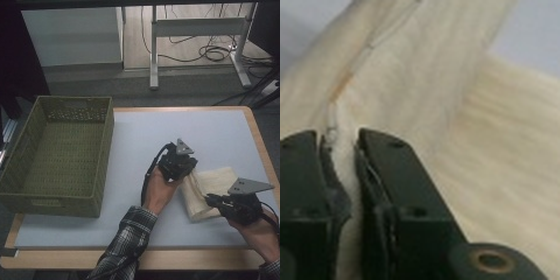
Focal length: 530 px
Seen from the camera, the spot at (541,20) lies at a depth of 10 in.
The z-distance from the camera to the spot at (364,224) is 4 in.
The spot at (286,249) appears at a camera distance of 3 in.
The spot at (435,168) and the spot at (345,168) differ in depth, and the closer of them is the spot at (345,168).
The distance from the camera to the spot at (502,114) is 8 in.
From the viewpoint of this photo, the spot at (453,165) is 8 in away.
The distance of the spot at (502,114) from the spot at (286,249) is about 6 in.
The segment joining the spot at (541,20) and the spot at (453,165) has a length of 4 in.
